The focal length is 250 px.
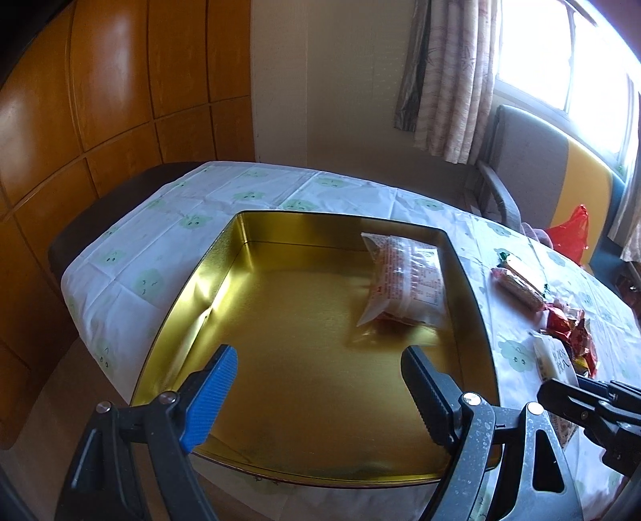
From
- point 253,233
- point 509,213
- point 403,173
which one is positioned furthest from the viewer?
point 403,173

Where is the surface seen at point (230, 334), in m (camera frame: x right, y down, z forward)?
(-0.090, 0.056, 0.238)

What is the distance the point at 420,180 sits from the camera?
125.7cm

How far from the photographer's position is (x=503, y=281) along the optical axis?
0.290 metres

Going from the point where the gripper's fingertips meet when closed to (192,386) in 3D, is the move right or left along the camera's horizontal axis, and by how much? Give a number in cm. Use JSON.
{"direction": "left", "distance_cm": 4.7}

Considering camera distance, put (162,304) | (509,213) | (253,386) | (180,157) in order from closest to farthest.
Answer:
(253,386) < (162,304) < (509,213) < (180,157)

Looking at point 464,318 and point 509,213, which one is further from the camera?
point 509,213

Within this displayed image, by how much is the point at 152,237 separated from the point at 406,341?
42.9 cm

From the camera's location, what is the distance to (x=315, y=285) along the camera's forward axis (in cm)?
28.9

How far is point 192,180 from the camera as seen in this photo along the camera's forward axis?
1.756 ft

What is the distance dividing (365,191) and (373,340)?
33.1cm

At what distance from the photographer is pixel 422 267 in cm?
23.4

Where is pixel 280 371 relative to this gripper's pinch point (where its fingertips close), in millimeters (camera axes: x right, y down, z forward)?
(-34, 49, 82)

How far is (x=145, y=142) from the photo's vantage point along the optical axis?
79.8cm

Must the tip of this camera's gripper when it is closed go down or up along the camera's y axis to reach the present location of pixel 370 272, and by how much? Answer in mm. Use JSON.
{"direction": "up", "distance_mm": 44}

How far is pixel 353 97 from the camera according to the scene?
3.578 feet

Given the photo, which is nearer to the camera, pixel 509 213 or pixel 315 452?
pixel 315 452

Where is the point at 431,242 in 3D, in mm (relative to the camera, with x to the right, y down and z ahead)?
(146, -48, 291)

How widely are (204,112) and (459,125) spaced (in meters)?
1.289

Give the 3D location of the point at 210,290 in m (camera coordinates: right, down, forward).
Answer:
(-0.122, 0.013, 0.262)

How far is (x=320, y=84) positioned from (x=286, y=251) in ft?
4.406

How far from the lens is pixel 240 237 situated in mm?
322

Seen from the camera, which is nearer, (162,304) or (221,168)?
(162,304)

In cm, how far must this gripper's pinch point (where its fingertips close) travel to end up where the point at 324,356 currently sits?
10.2

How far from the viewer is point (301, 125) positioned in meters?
1.333

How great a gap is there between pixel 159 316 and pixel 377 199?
0.414 metres

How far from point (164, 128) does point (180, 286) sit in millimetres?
1102
